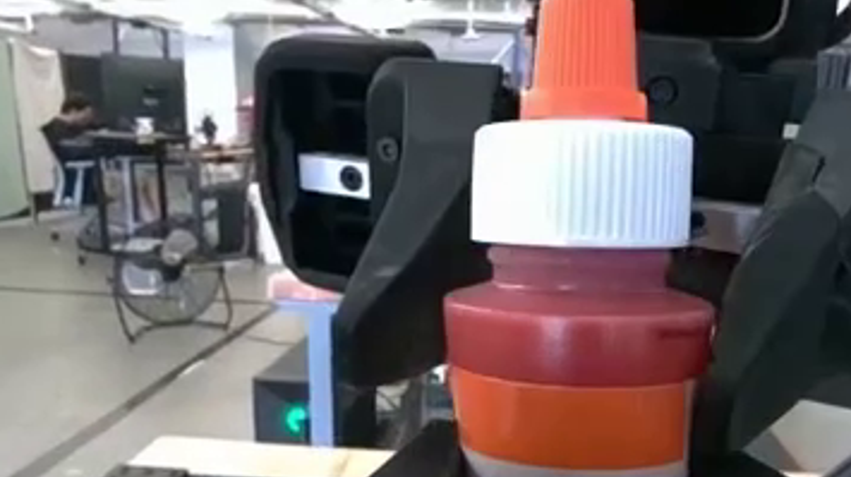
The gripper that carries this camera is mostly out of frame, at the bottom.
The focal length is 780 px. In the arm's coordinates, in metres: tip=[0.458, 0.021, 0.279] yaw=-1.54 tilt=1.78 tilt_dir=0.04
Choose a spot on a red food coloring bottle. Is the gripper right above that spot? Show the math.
Red food coloring bottle: pixel (578, 375)
Spot straight below the gripper: (587, 467)
Offset right in the picture ~ -0.004 m
Offset up in the picture ~ -0.019 m, ignoring height (the point only appears above the landing spot because of the viewpoint)
Picture right, in the arm's axes = (cos(yaw), sin(yaw)) = (cos(-1.54), sin(-1.54)) = (0.031, -1.000)
Picture up, in the arm's axes = (-sin(yaw), cos(yaw)) = (1.000, 0.031)
Move = offset right * picture right + offset up * picture up = -0.004 * (0.031, -1.000) + (-0.019) * (1.000, 0.031) = (-0.019, 0.003) m
Goal = tip + move = (0.458, 0.021) + (-0.019, 0.003) = (0.439, 0.024) m
Distance to move = sqrt((-0.019)**2 + 0.003**2) = 0.019 m
Lined up (within 0.02 m)? 0.019 < 0.02, so yes
